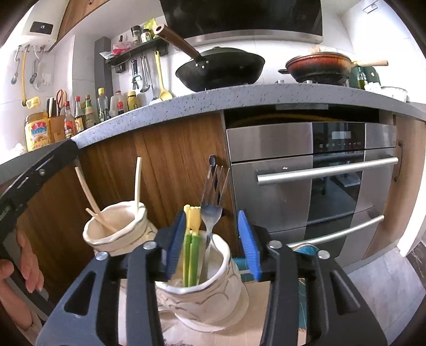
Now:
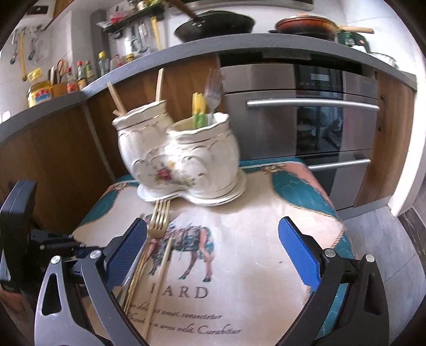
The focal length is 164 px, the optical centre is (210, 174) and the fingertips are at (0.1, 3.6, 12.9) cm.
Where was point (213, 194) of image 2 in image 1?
[207, 324]
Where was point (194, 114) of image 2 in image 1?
[186, 235]
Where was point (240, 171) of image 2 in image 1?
[242, 292]
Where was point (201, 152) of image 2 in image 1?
[192, 306]
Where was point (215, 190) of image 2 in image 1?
[210, 323]
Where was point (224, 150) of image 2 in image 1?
[221, 300]
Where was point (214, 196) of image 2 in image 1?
[209, 324]
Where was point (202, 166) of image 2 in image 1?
[193, 316]
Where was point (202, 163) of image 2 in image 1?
[192, 315]
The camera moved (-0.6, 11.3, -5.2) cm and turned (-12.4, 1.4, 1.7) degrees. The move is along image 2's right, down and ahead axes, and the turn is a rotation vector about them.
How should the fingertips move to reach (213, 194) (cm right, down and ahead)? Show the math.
Match in image 1: (207, 324)
Lens distortion: too large to triangulate
Estimated depth: about 21.5 cm
Right of the camera = (x - centre x) * depth / focal length = (213 - 210) * 21.5 / 164 = 0.4 cm
Down from the camera = (y - centre y) * depth / focal length = (194 - 174) * 21.5 / 164 = 2.6 cm
Offset = (right, down, depth) - fingertips = (0.4, 2.6, 21.5) - (0.1, 3.6, 12.9) = (0.3, -1.0, 8.6) cm
Would closing now pinch that exact spot? no
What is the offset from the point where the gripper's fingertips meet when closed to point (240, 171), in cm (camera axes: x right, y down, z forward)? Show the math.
Match in image 1: (242, 292)
Lens distortion: too large to triangulate
Estimated depth: about 25.0 cm
Right of the camera: about 4.5 cm
Down from the camera: about -0.6 cm
Offset = (right, down, depth) - fingertips = (4.5, -0.6, 25.0) - (0.1, 3.6, 12.9) = (4.4, -4.2, 12.1) cm
Would closing now pinch that exact spot? no
